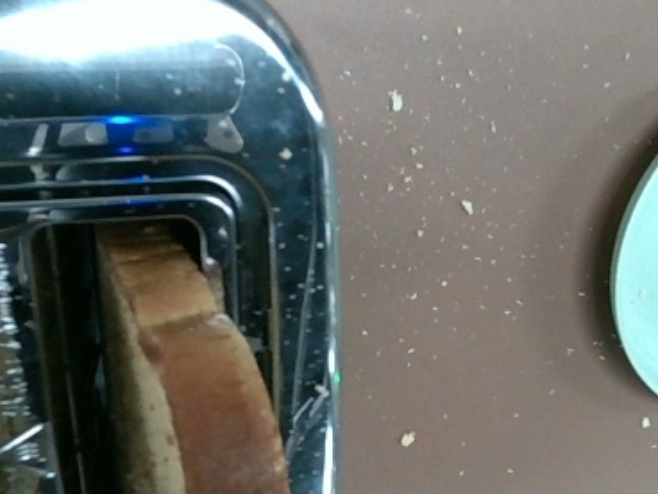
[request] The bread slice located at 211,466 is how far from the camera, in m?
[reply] 0.117 metres
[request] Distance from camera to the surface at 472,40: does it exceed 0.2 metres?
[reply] Yes
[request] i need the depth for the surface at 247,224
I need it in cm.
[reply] 14.7 centimetres
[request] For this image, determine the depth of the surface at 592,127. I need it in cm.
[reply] 36.3 centimetres
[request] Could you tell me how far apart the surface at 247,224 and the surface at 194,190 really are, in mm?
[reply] 13 millimetres
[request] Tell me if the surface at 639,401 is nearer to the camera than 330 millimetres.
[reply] No
